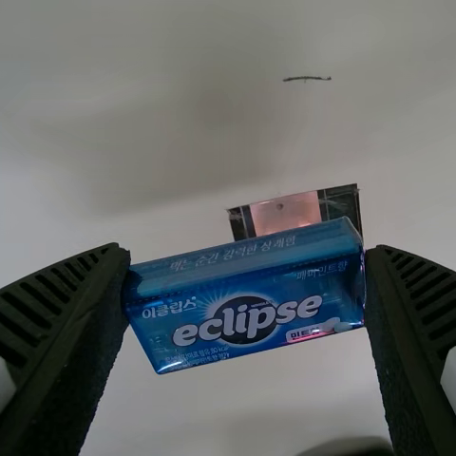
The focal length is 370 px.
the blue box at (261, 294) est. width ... 37 mm
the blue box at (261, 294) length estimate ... 73 mm
